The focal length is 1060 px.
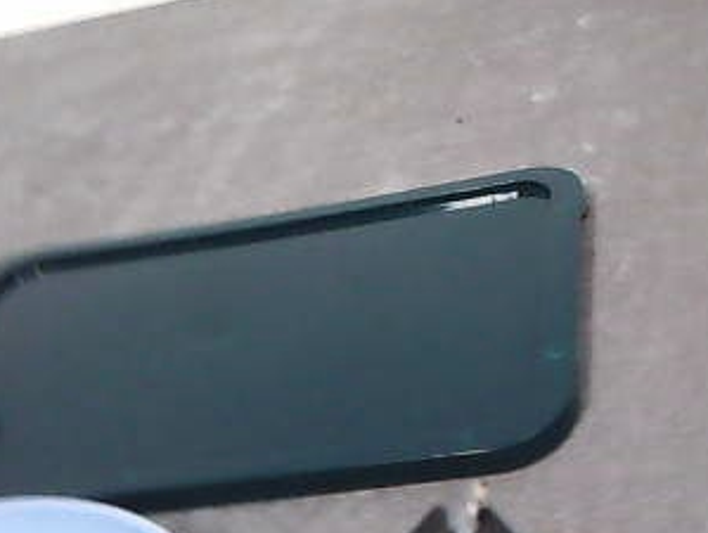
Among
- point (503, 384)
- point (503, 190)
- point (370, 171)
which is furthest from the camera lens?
point (370, 171)

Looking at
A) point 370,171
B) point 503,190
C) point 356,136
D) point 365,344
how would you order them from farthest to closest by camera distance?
point 356,136 > point 370,171 > point 503,190 > point 365,344

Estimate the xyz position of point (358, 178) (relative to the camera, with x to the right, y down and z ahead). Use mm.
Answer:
(2, -39, 476)

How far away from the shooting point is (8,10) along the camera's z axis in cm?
84.5

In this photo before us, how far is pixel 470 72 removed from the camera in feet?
1.773

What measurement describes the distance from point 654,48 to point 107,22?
1.476 feet

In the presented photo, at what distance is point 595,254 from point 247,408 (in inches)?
5.18

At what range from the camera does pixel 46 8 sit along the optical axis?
0.837 m

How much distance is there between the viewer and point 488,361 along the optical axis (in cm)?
33.2

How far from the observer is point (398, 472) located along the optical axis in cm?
30.3

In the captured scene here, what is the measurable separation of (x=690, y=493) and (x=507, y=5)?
39.2cm

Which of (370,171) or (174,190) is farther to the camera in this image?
(174,190)

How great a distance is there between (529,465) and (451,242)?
0.403 feet

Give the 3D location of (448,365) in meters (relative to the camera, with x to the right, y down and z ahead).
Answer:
(0.030, 0.032, 0.335)

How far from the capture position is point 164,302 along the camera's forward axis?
1.388 ft

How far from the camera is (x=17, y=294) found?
471 millimetres

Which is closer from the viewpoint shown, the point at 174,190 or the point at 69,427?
the point at 69,427

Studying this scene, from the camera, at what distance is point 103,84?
27.31 inches

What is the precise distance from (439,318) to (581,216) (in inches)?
2.73

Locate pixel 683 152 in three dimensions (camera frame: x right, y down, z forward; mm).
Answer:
(129, -45, 412)

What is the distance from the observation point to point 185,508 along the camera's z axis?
32.8cm

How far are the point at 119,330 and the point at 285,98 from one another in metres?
0.210

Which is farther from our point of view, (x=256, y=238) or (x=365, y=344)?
(x=256, y=238)
